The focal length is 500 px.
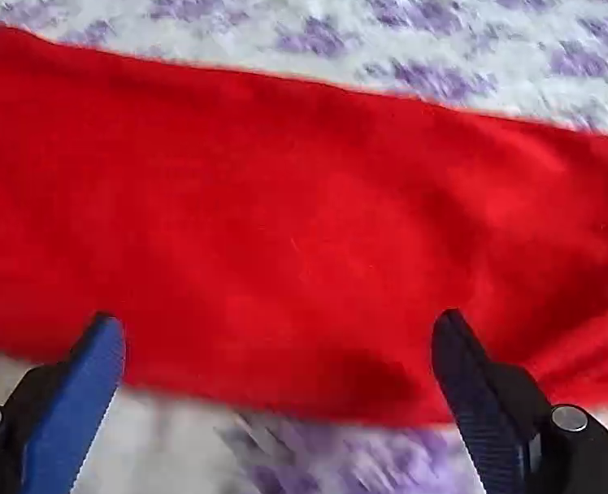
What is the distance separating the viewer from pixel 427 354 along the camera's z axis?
135 mm

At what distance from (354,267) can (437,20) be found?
0.696ft

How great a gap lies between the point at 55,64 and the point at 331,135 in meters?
0.166

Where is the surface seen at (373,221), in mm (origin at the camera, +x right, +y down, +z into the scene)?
(23, -8, 165)

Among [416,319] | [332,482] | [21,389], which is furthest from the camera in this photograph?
[416,319]

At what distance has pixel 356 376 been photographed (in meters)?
0.133

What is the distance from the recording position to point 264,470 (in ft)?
0.390

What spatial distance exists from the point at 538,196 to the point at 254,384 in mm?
116

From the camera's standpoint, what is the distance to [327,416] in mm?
128

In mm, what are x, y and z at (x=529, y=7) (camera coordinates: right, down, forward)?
(167, -168, 308)

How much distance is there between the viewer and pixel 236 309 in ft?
0.476

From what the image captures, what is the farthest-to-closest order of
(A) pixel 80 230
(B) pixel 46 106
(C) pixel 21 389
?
1. (B) pixel 46 106
2. (A) pixel 80 230
3. (C) pixel 21 389

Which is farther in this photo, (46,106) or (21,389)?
(46,106)

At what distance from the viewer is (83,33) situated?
0.306m

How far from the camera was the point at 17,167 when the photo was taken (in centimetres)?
19.5

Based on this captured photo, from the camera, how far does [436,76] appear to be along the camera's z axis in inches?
9.45

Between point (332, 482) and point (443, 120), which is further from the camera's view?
point (443, 120)

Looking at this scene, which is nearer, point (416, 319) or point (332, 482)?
point (332, 482)

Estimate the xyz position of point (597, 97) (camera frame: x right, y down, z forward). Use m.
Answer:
(0.161, -0.076, 0.229)

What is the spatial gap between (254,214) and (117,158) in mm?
68

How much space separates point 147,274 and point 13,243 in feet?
0.194

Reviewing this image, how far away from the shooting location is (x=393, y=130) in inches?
7.41

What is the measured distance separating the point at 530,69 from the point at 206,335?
0.225 meters
